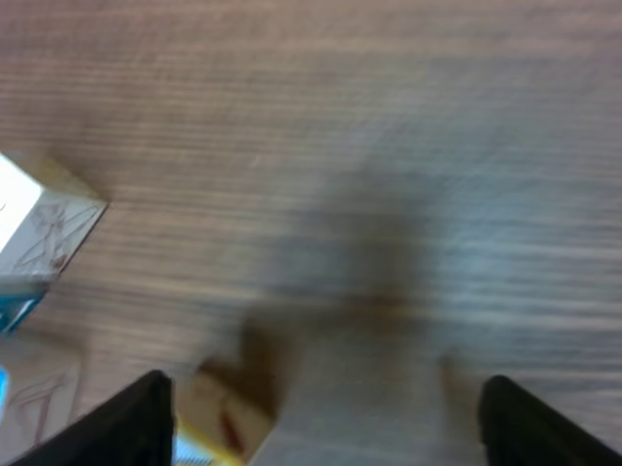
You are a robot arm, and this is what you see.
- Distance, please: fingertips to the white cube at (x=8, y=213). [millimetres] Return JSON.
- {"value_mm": 102}
